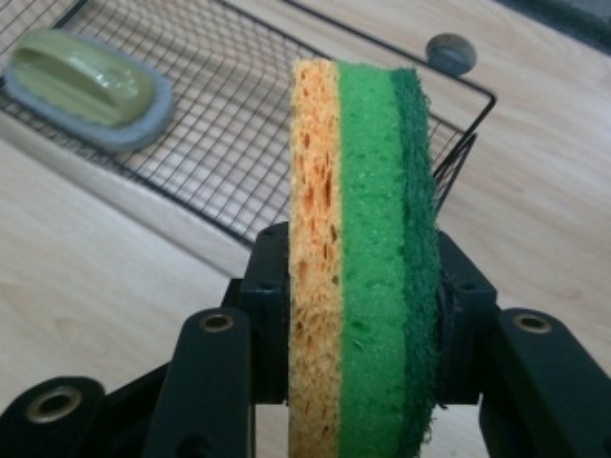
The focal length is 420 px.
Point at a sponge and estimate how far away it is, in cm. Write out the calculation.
Pixel: (365, 264)
Opposite edges: (291, 257), (436, 257)
Apparent span = 436 - 291 = 145 px
Physical span: about 2.6 cm
Distance from the camera = focal length * physical span / apparent span = 420 * 2.6 / 145 = 7.5 cm
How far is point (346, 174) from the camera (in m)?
0.08
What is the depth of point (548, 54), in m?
0.40
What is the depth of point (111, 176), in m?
0.34
